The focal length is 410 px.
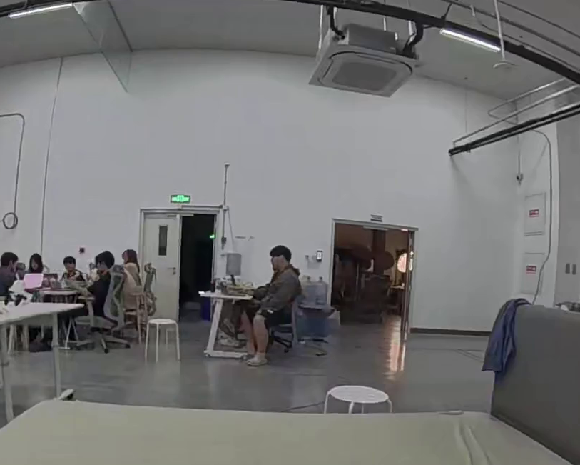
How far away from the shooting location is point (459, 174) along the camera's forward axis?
26.489 ft

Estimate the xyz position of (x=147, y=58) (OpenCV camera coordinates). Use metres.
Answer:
(-2.694, -3.557, 7.431)

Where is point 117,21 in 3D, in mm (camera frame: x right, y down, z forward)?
(-2849, -3837, 6235)

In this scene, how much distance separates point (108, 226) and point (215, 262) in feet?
6.983

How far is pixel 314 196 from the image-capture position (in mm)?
7629

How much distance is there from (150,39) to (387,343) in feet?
22.879

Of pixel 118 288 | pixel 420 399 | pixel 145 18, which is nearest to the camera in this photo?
pixel 420 399

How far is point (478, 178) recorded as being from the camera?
26.655ft

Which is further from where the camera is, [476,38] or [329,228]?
[329,228]

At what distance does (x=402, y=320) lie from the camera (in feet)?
25.682

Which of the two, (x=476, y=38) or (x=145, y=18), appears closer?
(x=476, y=38)

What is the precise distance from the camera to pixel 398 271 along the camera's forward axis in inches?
316.66

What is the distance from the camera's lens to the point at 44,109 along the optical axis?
23.283ft

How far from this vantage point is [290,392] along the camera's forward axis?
346.6cm

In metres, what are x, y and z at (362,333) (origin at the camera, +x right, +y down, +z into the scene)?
(1.334, 1.805, 7.204)

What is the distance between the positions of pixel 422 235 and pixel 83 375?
6.553m

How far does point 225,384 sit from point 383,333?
4513mm

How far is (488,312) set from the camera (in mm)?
7985

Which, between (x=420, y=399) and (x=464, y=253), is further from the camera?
(x=464, y=253)

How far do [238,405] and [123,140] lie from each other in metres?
5.943

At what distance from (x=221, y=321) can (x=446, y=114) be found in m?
6.377

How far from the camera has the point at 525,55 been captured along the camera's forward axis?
12.983 ft

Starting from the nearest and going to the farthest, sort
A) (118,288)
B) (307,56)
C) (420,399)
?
(420,399), (118,288), (307,56)
